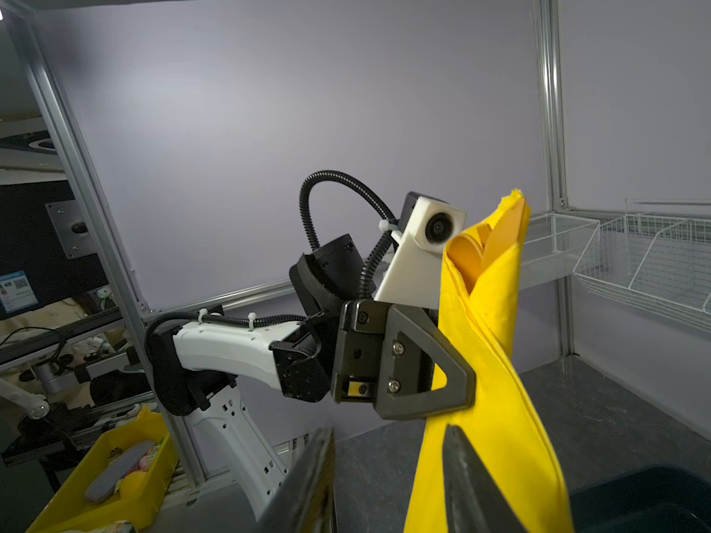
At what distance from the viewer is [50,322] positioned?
2.461 feet

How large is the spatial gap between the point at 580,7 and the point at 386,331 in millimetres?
879

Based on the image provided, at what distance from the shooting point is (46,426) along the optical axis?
108.0 centimetres

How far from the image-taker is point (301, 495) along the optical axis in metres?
0.069

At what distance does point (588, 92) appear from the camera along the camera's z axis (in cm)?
67.0

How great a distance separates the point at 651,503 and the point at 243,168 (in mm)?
927

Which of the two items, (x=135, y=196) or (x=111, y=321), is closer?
(x=135, y=196)

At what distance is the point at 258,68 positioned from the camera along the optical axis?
66.6cm

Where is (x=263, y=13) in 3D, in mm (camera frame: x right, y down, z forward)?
(-180, -473, 648)

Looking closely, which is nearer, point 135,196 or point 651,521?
point 651,521

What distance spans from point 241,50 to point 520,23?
25.19 inches

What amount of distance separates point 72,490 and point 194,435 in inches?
11.00

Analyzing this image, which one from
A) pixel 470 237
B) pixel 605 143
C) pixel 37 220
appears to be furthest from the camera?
pixel 37 220

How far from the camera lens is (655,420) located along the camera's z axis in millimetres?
605

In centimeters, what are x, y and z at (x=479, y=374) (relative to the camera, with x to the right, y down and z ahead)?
(5.6, 4.5, 13.9)

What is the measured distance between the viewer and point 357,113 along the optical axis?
70.8 centimetres

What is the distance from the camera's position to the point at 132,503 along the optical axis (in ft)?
2.267

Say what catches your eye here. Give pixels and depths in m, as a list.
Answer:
- dark blue bin (666, 504): 0.463 m
